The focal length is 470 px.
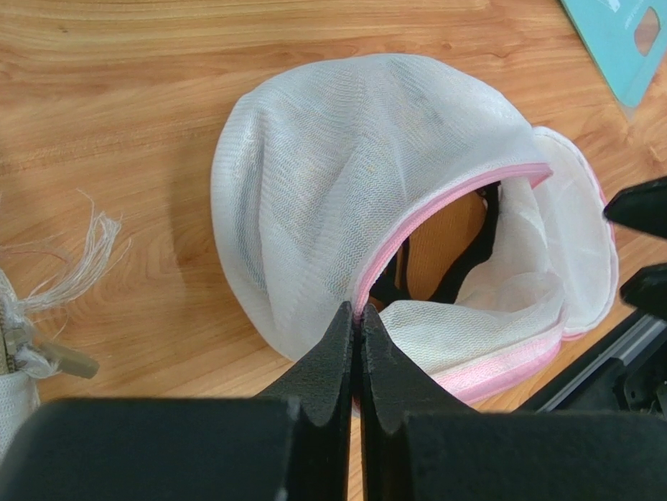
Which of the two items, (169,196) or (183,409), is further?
(169,196)

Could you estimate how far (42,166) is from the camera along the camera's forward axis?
0.206m

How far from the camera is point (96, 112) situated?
0.220m

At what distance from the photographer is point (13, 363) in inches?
4.38

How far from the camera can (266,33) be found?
0.268m

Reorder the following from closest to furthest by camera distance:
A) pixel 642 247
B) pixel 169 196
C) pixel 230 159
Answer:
pixel 230 159, pixel 169 196, pixel 642 247

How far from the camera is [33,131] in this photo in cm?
20.7

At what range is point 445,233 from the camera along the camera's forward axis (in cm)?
25.8

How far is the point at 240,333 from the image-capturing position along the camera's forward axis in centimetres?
23.6

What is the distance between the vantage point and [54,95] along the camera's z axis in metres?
0.213

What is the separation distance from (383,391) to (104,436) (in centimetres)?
5.5

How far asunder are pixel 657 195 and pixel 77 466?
173mm

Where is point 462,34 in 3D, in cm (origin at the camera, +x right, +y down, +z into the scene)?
(9.8, -16.5, 35.1)

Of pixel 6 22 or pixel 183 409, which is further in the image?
pixel 6 22

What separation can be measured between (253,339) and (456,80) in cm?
15.9

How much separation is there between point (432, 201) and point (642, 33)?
507mm

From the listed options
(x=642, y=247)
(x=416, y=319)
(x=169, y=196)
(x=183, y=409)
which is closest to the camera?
(x=183, y=409)

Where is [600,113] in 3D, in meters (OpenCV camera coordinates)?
(0.255, -0.131, 0.430)

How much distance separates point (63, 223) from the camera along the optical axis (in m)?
0.207

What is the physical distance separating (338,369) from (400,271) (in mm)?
163

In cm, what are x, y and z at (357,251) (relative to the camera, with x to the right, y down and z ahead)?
(0.8, 0.0, 15.9)

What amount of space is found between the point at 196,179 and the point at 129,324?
3.00 inches
